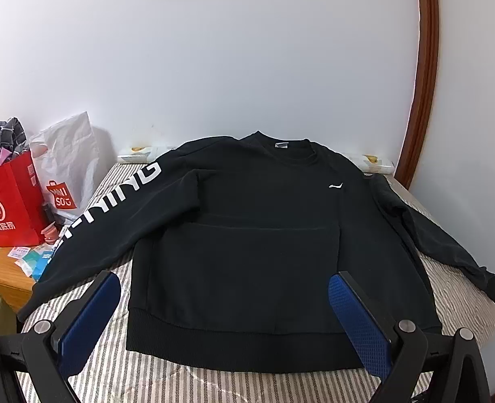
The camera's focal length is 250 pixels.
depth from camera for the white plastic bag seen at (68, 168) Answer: Approx. 49.3cm.
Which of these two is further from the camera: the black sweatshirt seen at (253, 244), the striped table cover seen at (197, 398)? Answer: The black sweatshirt.
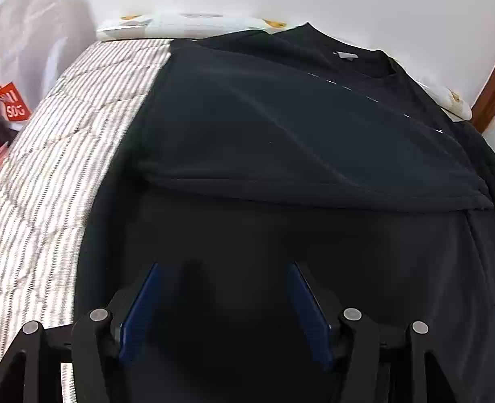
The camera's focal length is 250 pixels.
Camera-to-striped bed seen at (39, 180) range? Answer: Approx. 15.4cm.
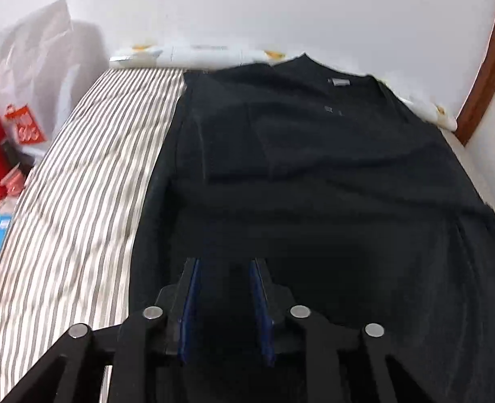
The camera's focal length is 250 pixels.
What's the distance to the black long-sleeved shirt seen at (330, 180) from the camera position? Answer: Approx. 23.4cm.
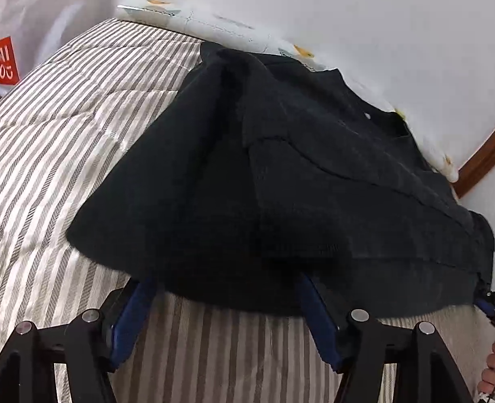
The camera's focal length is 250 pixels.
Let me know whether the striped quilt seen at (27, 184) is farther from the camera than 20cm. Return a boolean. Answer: False
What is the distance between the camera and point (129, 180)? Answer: Approx. 10.9cm.
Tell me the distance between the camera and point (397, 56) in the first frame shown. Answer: Approx. 54.5cm.
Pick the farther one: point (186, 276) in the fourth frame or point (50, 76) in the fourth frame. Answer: Point (50, 76) in the fourth frame.
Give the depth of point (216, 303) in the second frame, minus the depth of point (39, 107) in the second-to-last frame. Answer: -15.0cm.
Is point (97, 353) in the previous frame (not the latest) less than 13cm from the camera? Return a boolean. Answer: True
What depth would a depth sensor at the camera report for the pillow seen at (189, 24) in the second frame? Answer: Approx. 29.9cm.
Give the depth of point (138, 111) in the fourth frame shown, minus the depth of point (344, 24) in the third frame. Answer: -18.4cm.
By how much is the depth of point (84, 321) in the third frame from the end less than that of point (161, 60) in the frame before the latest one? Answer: 28.5cm.
